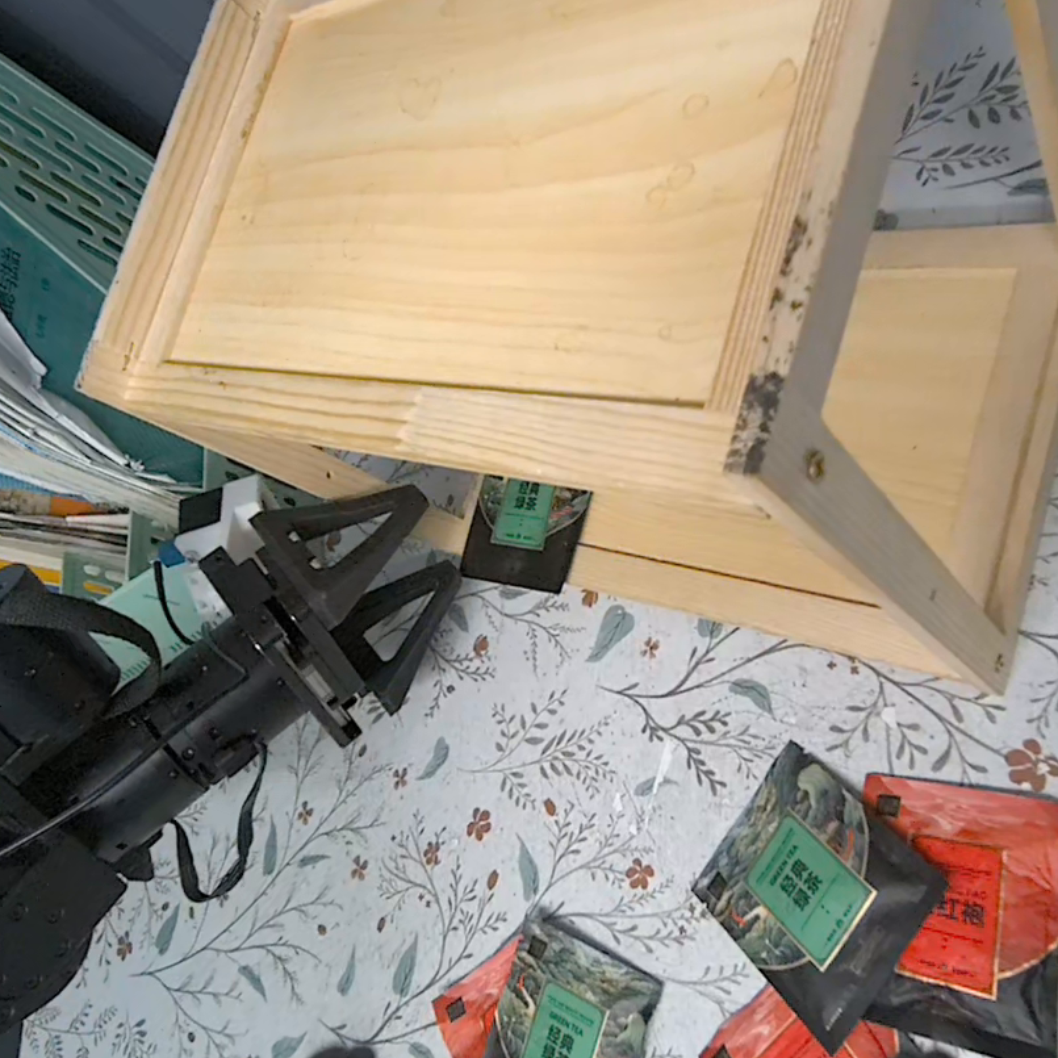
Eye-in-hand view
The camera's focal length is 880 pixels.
The true width of the black foil green-label tea bag at x=822, y=889 is 0.087 m.
